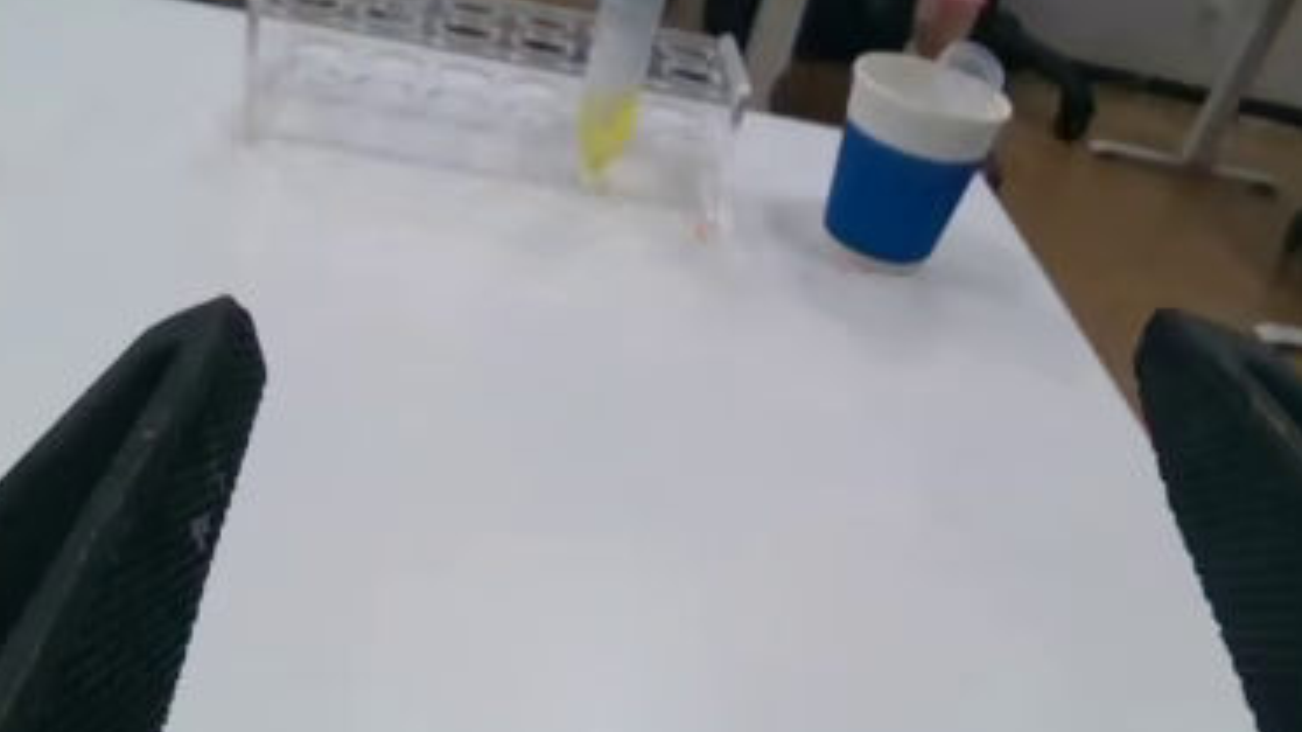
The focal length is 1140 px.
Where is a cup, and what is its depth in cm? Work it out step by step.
Position in the image: (929, 113)
Opposite edges: (867, 253), (941, 67)
Apparent span = √((941 - 867)² + (253 - 67)²) = 200 px
Real span ≈ 9.8 cm
Depth = focal length × real span / apparent span = 1140 × 9.8 / 200 = 55.9 cm
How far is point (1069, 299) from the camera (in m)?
2.278
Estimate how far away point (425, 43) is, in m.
0.525
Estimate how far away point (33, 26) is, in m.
0.608
